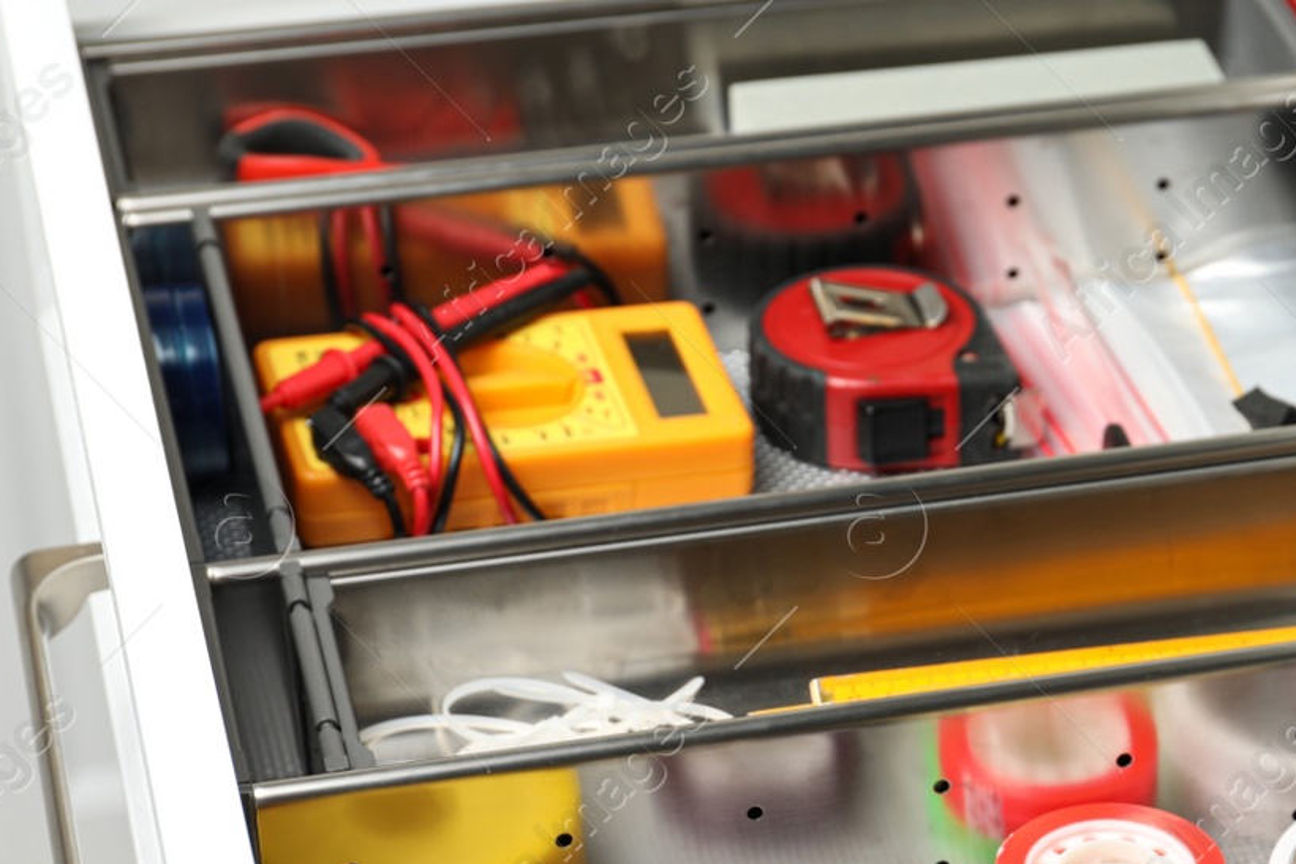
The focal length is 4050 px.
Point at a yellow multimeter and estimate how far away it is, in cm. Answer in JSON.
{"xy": [552, 422], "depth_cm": 107.5}
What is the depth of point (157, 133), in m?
1.158
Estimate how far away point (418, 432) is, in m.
1.060
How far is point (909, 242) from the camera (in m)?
1.166
